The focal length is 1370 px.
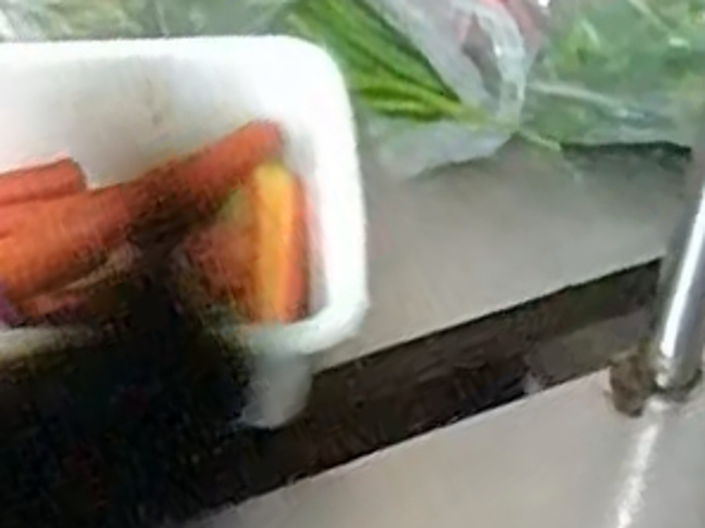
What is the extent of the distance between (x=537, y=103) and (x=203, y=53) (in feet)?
0.817

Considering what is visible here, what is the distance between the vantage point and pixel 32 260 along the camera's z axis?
95.8 cm

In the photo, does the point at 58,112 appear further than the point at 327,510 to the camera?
Yes

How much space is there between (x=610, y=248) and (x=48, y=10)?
45.1 centimetres

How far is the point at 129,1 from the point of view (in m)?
1.049

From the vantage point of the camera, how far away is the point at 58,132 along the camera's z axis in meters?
0.952

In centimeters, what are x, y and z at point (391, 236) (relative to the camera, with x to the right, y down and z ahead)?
(2.7, -1.9, 98.2)

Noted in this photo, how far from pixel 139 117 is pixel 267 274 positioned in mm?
184

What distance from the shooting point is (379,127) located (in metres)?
0.999

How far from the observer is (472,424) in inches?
33.75

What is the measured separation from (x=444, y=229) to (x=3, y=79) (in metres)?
0.327

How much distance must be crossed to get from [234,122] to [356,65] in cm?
12.1

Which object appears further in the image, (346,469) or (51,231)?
(51,231)

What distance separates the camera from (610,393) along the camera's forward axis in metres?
0.888

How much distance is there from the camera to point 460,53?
1.017 m

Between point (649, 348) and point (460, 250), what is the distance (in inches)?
6.40

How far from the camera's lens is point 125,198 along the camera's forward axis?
971 millimetres

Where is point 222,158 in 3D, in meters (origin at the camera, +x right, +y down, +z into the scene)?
(-0.093, -0.076, 0.977)

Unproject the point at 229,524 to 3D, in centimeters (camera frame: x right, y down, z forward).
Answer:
(-7.2, 15.1, 79.6)

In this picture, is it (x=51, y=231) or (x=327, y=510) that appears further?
(x=51, y=231)

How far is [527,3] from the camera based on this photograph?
1027mm
